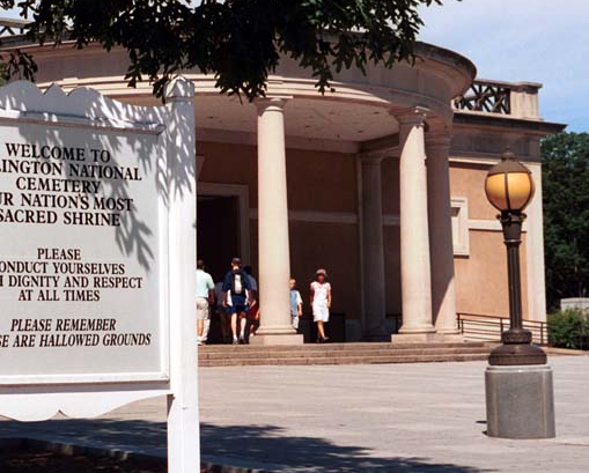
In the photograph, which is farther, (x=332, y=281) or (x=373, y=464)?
(x=332, y=281)

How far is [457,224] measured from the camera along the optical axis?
1665 inches

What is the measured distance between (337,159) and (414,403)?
74.3 ft

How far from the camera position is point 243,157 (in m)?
36.9

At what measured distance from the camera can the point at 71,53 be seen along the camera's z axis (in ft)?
94.1

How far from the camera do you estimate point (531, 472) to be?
938cm

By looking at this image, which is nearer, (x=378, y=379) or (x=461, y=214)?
(x=378, y=379)

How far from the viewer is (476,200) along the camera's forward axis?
42.8 metres

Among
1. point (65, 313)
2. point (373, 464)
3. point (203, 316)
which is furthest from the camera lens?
point (203, 316)

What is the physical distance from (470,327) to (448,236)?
26.1 ft

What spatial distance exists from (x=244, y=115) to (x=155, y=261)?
89.0ft

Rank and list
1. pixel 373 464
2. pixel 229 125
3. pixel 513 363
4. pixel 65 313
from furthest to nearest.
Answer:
pixel 229 125 → pixel 513 363 → pixel 373 464 → pixel 65 313

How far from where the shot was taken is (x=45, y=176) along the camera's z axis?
6130 millimetres

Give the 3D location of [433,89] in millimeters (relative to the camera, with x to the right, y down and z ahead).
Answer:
(3580, -3791, 32338)

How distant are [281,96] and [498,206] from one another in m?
16.5

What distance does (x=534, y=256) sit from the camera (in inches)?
1730

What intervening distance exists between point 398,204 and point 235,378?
20.1 meters

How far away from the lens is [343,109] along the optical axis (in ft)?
106

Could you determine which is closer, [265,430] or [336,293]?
[265,430]

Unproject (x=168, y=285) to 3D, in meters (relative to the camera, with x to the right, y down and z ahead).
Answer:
(-0.65, 0.25, 6.47)

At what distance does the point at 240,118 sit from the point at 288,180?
433cm

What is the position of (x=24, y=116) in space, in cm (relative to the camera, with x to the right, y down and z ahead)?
(-132, -59, 609)

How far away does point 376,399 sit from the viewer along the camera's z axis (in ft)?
56.0
